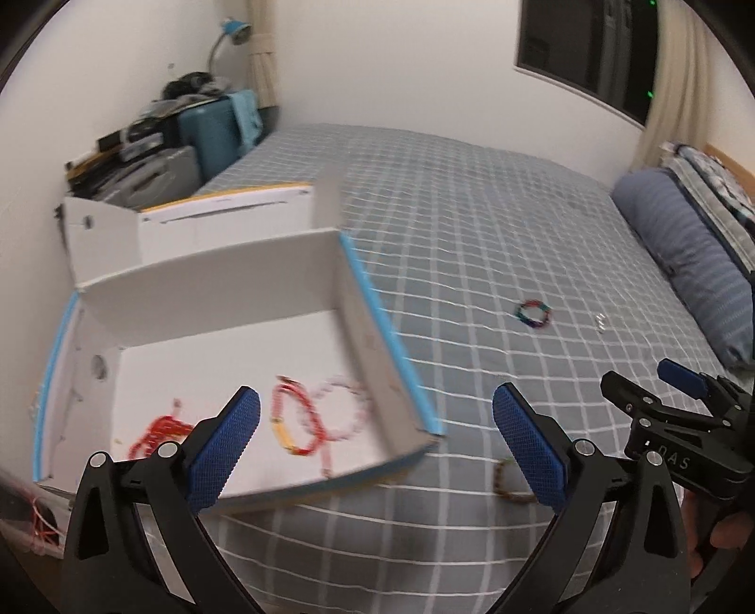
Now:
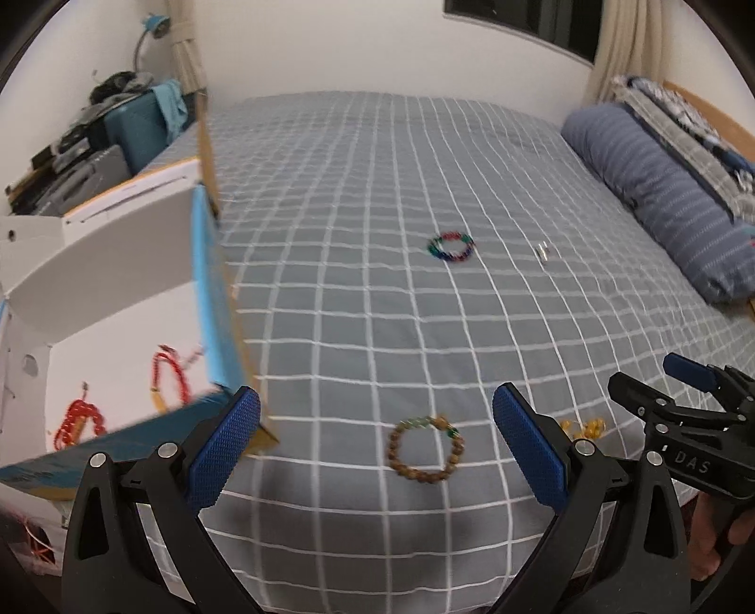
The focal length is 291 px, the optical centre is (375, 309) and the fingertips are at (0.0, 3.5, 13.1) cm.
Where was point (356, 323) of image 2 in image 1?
[469, 376]
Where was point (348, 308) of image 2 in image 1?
[461, 362]
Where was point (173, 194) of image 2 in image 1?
[319, 232]
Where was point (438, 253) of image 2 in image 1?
[524, 319]
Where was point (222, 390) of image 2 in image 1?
[435, 440]
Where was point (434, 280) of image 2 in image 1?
[523, 343]
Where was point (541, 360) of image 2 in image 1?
[598, 414]
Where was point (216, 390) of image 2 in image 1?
[430, 440]
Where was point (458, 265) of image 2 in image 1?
[539, 331]
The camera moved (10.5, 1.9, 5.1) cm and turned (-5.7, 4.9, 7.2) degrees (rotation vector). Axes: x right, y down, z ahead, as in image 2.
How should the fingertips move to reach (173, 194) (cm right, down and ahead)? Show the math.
Match in image 1: (319, 232)
Lens distortion: too large to triangulate
Estimated depth ≈ 22.0 cm
Right of the camera ≈ -20.0 cm
Down from the camera ≈ -11.4 cm
Offset = (right, down, depth) - fingertips = (-20.0, -11.4, 22.0) - (0.0, 3.5, 13.1) = (-20.0, -14.9, 8.9) cm
Would the fingertips close on that exact spot? no
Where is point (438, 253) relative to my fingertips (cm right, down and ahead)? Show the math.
Match in image 1: (524, 319)
Lens distortion: too large to triangulate
Estimated depth ≈ 35.3 cm
Right of the camera ≈ 7.9 cm
Down from the camera ≈ -7.1 cm
Offset = (right, down, depth) - fingertips = (7.9, -7.1, 35.3) - (0.0, 3.5, 13.1) = (7.9, -10.6, 22.2) cm
Would the fingertips close on that exact spot? no
